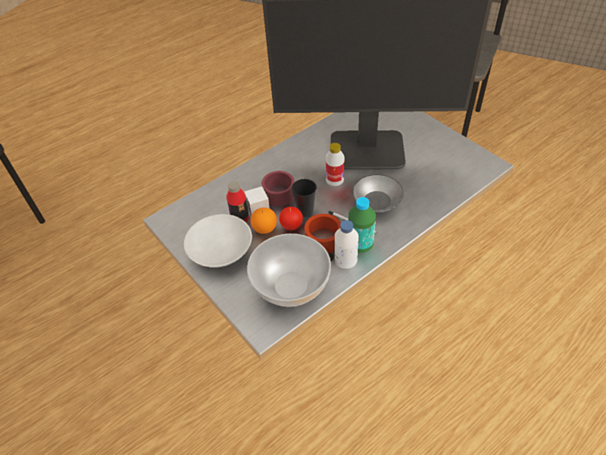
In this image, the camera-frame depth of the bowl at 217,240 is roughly 1.42 metres.
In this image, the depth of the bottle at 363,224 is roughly 1.29 metres.
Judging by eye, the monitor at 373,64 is 1.40 metres from the camera.
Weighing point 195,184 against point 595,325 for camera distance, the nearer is point 595,325.
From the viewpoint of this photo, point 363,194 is 1.50 metres away.
